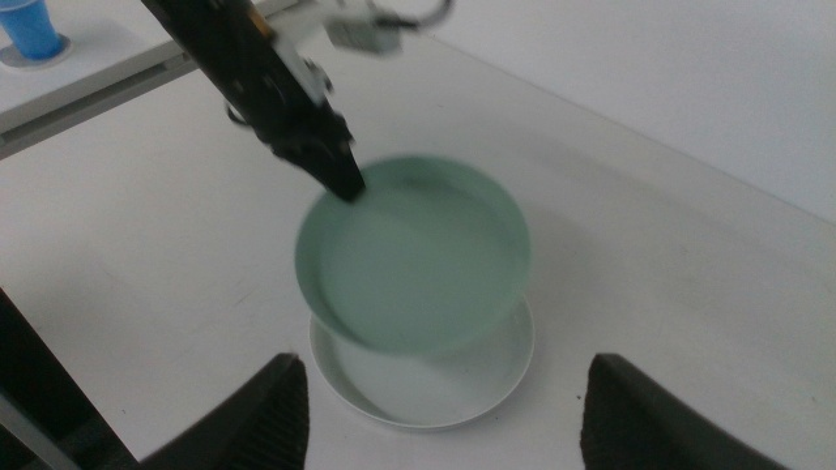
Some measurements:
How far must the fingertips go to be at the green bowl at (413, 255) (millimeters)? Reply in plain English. From the end effector fingertips to the green bowl at (413, 255) it is 333 millimeters.
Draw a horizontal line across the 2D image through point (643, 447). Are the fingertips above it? Yes.
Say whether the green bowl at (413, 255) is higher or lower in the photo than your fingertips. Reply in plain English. The green bowl at (413, 255) is higher in the photo.
